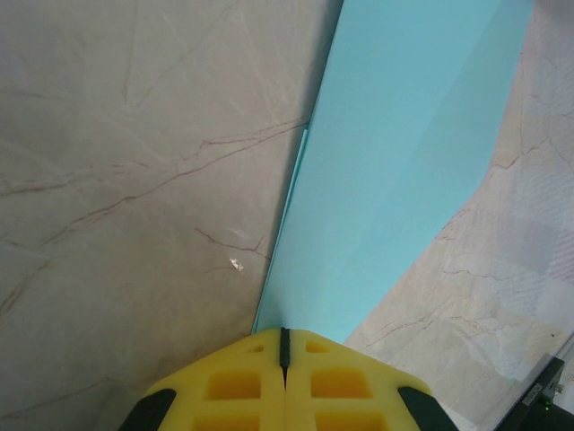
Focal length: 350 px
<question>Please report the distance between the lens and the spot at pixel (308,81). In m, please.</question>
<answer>About 0.078 m.</answer>
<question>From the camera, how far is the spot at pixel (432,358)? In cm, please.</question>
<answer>About 17.0 cm.</answer>
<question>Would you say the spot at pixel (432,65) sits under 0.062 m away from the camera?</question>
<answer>No.</answer>
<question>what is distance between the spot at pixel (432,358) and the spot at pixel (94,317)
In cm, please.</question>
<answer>About 16.0 cm.</answer>
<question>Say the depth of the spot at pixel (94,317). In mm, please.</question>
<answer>About 62 mm.</answer>
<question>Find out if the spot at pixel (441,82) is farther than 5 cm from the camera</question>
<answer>Yes.</answer>
